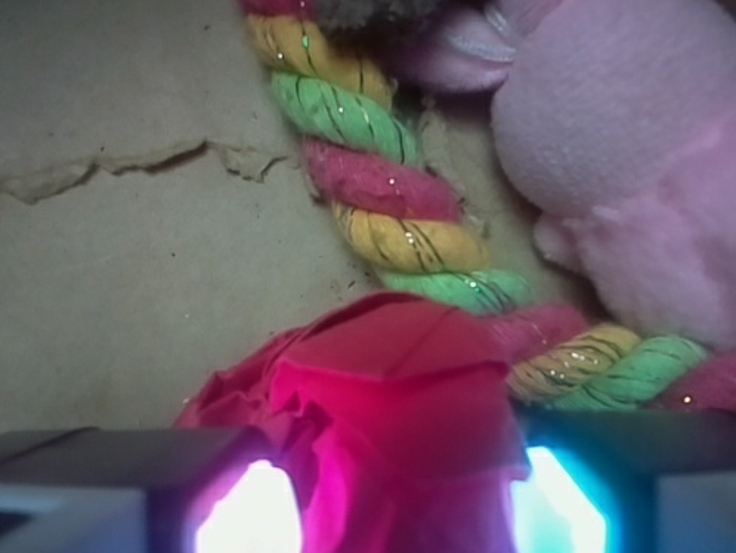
does pixel (256, 305) sit further than 4 centimeters away from the lens
A) Yes B) No
A
does the pink soft toy seen at (668, 176) sit further than 3.4 centimeters away from the lens
A) No B) Yes
B
does pixel (172, 48) sit further than 10 centimeters away from the lens
A) Yes B) No
B
does pixel (702, 240) sit further than 8 centimeters away from the lens
A) No B) Yes
A
does pixel (662, 219) sit further than 12 centimeters away from the lens
A) Yes B) No
B
